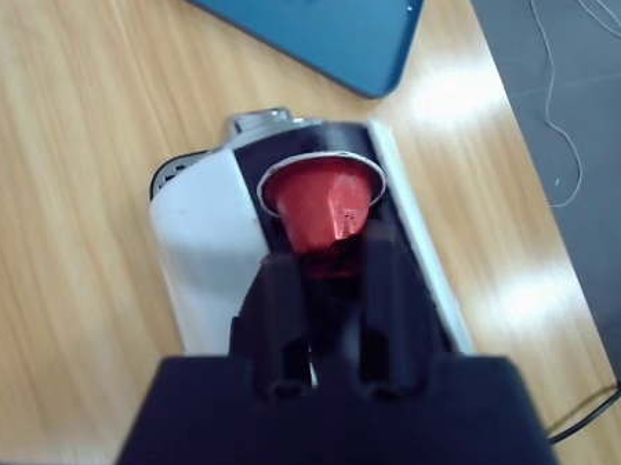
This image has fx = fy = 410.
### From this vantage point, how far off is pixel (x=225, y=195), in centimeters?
12.7 cm

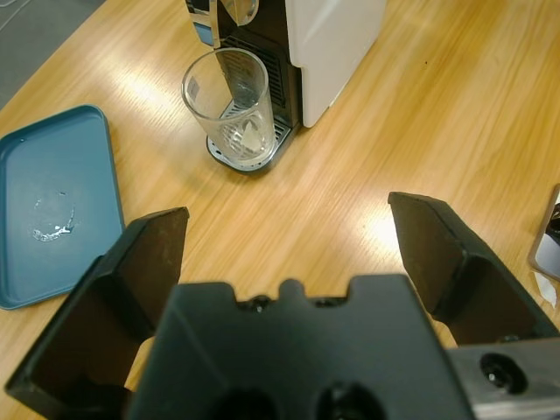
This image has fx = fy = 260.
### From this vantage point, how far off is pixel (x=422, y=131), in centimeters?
31.0 cm

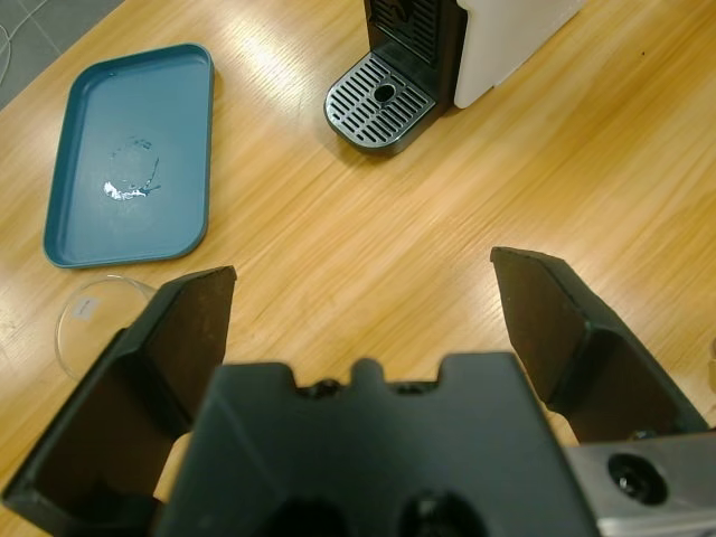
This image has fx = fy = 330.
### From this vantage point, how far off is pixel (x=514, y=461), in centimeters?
4.3 cm

